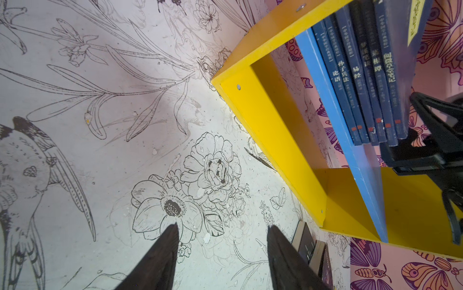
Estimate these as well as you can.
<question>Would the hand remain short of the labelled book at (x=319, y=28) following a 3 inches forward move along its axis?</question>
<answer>yes</answer>
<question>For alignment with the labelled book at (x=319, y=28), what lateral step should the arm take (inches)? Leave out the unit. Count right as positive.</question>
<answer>4.1</answer>
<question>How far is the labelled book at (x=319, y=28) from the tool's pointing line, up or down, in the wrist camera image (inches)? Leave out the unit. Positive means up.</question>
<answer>4.3</answer>
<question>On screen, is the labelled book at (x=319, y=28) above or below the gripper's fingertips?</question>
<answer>above</answer>
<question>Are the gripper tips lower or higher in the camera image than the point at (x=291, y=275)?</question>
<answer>higher</answer>
